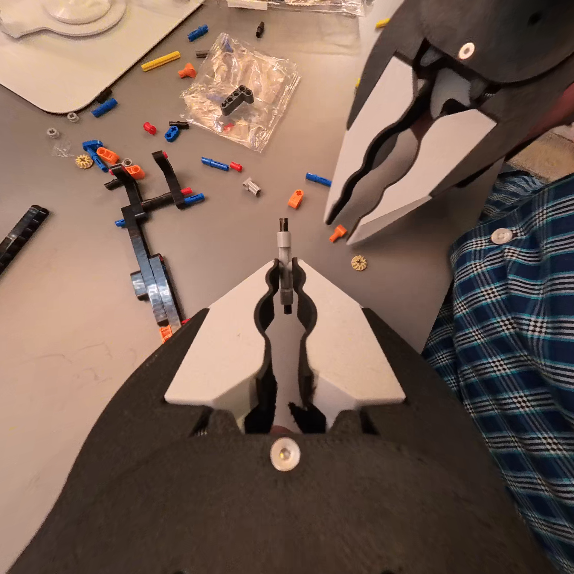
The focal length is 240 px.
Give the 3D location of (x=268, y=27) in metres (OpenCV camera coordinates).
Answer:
(-0.019, -0.276, 0.257)

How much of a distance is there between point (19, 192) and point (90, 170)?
56 millimetres

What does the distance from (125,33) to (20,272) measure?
0.250 m

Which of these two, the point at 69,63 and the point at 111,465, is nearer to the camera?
the point at 111,465

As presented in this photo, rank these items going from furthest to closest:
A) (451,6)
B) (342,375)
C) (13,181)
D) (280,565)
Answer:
(13,181) > (451,6) > (342,375) > (280,565)

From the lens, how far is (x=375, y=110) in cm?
14.5

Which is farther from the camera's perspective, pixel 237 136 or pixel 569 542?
pixel 237 136

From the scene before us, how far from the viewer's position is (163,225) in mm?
199

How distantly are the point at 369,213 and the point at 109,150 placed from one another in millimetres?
229

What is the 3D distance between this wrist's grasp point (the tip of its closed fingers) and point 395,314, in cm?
10.4

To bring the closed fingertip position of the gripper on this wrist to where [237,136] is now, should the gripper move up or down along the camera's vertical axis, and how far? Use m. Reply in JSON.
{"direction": "up", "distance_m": 0.122}

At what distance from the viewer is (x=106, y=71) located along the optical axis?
227 mm

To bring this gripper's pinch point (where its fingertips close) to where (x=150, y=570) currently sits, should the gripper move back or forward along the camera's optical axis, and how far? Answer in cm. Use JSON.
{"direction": "back", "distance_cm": 11.5}

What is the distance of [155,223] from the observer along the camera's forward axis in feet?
0.653

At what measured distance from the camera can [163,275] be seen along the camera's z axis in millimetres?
182

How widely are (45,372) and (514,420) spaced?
302 mm

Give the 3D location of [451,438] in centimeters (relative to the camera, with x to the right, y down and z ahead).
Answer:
(3.8, 3.5, 5.5)

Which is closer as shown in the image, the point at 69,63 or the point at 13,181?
the point at 13,181

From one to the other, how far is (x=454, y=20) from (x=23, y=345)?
12.57 inches

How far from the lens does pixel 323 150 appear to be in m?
0.226

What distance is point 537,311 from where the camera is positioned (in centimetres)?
12.6

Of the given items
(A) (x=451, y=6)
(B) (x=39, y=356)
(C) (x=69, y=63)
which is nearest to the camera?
(A) (x=451, y=6)

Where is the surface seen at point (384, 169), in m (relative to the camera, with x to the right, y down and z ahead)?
(0.091, -0.110, 0.225)

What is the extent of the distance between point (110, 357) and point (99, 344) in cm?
1.3

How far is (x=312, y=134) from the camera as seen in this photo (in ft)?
0.752

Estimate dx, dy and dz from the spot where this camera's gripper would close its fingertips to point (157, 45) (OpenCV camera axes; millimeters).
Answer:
(-130, -228, 92)

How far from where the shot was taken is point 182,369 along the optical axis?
0.071 metres
